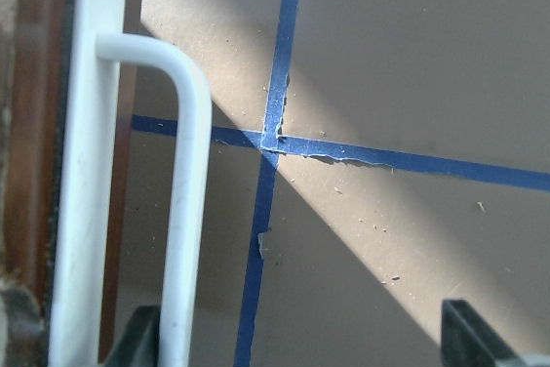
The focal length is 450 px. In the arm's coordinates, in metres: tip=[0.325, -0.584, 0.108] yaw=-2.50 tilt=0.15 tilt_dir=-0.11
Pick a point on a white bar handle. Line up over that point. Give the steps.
White bar handle: pixel (100, 46)
Spot straight below the gripper: (309, 246)
Gap right in the picture ≈ -0.047 m
Gap up in the picture ≈ 0.085 m
Picture right, in the arm's axes = (cos(yaw), sin(yaw)) = (cos(-2.50), sin(-2.50)) = (-0.801, -0.598)
Picture up, in the arm's axes = (-sin(yaw), cos(yaw)) = (0.598, -0.801)
Move = gap right × picture right + gap up × picture up = -0.047 × (-0.801, -0.598) + 0.085 × (0.598, -0.801) = (0.088, -0.040) m
Target = tip + move = (0.325, -0.584) + (0.088, -0.040) = (0.413, -0.624) m
Distance to move = √(0.088² + (-0.040)²) = 0.097 m
Lined up before the move (within 0.02 m)? 0.097 ≥ 0.02, so no
